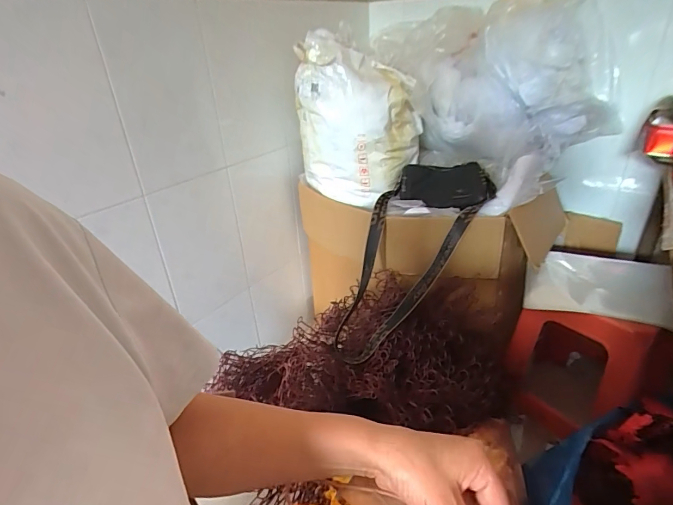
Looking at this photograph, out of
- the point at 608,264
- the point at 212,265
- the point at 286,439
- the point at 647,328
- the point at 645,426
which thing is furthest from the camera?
the point at 212,265

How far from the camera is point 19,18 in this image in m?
0.70

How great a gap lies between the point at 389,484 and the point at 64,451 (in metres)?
0.23

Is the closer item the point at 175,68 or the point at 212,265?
the point at 175,68

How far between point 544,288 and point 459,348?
0.27m

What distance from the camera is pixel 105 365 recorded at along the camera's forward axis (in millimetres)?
214

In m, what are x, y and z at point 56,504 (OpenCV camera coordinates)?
(-0.119, 0.107, 0.170)

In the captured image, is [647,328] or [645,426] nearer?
[645,426]

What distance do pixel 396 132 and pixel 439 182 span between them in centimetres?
17.9

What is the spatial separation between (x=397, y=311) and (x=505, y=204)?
0.39 meters

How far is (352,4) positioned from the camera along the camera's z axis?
60.26 inches

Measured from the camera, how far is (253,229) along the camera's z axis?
1358 millimetres

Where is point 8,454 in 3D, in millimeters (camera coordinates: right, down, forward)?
(-133, 82, 163)

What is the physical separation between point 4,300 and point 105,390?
6.6 centimetres

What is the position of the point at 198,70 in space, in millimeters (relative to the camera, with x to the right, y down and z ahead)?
(-345, -455, 1000)

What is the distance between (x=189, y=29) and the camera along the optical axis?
3.093 feet

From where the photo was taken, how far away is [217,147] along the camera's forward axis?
1153 millimetres

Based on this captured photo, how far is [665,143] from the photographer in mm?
1013

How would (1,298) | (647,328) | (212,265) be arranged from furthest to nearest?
1. (212,265)
2. (647,328)
3. (1,298)

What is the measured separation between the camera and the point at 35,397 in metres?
0.18

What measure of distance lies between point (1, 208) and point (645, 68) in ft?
5.08

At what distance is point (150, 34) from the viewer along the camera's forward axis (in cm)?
85.4
